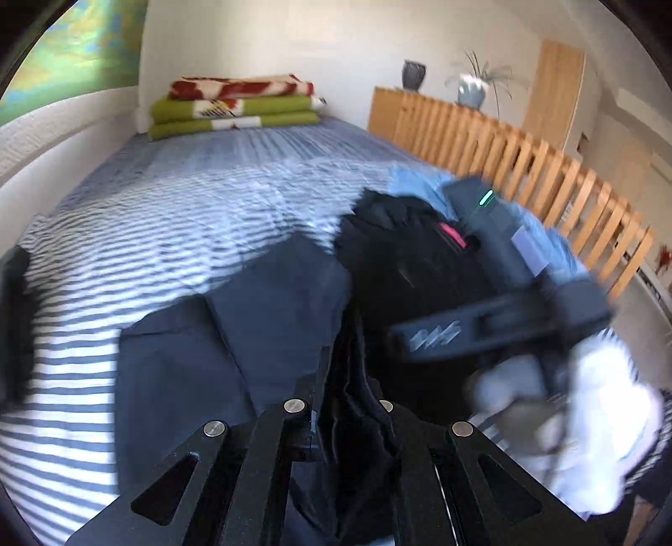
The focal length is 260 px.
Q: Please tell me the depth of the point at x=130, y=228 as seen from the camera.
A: 0.377 m
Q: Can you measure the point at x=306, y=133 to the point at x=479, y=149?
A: 0.717 m
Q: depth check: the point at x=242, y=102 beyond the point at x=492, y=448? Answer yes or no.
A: yes
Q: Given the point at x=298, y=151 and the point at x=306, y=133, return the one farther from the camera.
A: the point at x=306, y=133
